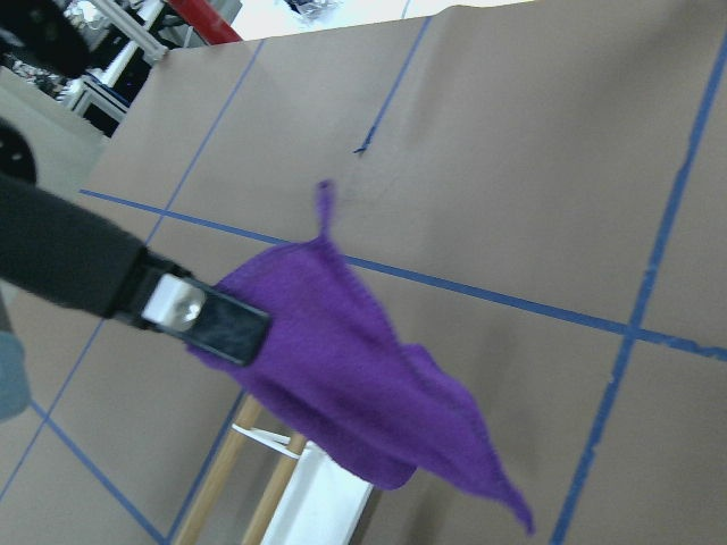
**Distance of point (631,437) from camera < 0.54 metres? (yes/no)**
Yes.

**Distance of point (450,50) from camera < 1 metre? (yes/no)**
Yes.

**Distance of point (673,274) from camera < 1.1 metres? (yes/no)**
Yes.

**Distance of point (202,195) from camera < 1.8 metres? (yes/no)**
Yes.

